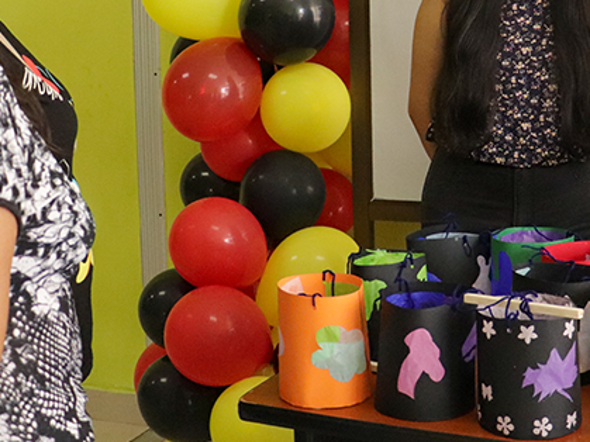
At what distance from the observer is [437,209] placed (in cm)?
229

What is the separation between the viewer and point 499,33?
2.19 metres

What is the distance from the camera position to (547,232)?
160 centimetres

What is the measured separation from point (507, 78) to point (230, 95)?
2.20 feet

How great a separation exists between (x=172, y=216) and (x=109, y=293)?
14.1 inches

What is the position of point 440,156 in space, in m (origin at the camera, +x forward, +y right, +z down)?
(2.31, 0.31, -0.14)

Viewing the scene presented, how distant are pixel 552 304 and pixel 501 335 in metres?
0.11

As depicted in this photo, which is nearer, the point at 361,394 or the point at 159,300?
the point at 361,394

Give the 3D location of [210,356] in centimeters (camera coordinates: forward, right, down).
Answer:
(249, -18, 30)

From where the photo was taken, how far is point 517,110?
2.19m

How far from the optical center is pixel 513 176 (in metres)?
2.19

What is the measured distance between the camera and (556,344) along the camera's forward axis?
3.90 ft

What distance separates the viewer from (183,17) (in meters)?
2.58

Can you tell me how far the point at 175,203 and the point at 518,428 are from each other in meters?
2.26

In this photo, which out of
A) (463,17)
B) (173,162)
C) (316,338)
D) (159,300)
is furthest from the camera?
(173,162)

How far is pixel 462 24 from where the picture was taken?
7.26 feet

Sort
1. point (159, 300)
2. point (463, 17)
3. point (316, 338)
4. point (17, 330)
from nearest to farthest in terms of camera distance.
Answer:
1. point (17, 330)
2. point (316, 338)
3. point (463, 17)
4. point (159, 300)

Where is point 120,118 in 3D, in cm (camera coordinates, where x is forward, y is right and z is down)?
(341, -53, -32)

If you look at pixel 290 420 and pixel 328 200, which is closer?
pixel 290 420

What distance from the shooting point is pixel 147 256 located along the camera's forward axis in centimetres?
340

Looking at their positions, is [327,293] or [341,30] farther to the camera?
[341,30]

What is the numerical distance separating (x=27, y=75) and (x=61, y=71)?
1.96m

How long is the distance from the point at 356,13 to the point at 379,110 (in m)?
0.26
